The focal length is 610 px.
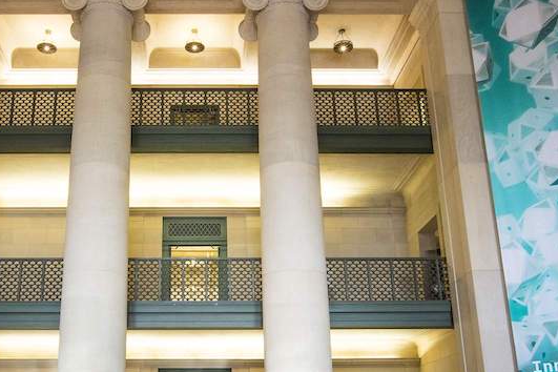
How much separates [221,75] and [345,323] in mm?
8386

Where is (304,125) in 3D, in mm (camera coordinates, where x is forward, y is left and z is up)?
(13208, -484, 1240)

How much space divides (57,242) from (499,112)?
439 inches

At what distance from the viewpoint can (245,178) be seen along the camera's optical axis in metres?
15.9

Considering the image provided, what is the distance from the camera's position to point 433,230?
640 inches

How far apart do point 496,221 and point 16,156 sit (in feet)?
35.1

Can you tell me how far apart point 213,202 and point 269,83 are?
4.48m

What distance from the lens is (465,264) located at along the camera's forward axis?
12.8 metres

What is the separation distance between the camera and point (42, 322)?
12.2 metres

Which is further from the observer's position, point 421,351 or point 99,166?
point 421,351

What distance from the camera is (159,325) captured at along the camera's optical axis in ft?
40.9

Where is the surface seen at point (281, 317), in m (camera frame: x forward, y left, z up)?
(11.73, -0.03, -2.55)

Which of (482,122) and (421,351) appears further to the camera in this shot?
(421,351)

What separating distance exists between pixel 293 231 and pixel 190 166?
3998mm

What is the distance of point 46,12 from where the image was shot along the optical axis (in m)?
14.8

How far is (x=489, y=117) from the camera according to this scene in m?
13.4

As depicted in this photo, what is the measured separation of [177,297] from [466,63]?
27.9 feet

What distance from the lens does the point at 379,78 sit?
61.0 feet

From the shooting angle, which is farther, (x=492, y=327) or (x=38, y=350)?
(x=38, y=350)

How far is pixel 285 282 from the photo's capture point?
1196 centimetres

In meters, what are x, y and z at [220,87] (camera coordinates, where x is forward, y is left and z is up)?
(15.59, 1.52, 2.44)
